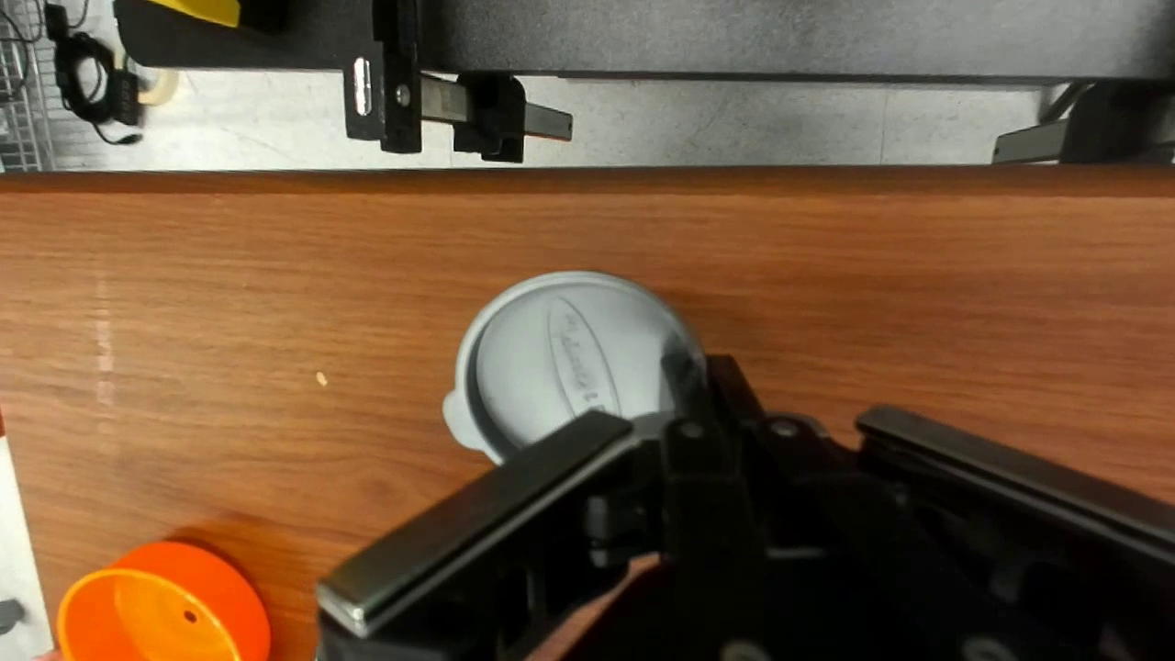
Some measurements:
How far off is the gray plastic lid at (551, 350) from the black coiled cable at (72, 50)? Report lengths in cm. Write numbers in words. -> One hundred forty centimetres.
